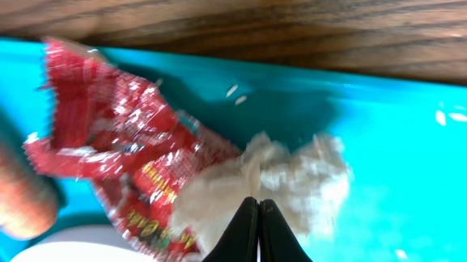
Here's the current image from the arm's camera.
Verify: TCP axis passes within 2.2 centimetres of the crumpled white tissue near 283,182. -> Yes.
Verify: TCP axis passes within 3 centimetres of the red wrapper near 122,149. -> No.
gripper has to go left to reach the carrot near 24,197? -> Yes.
How far in front of the end effector tip, along its axis, is the carrot near 24,197? Tell me briefly. -> Something like 3.9 centimetres.
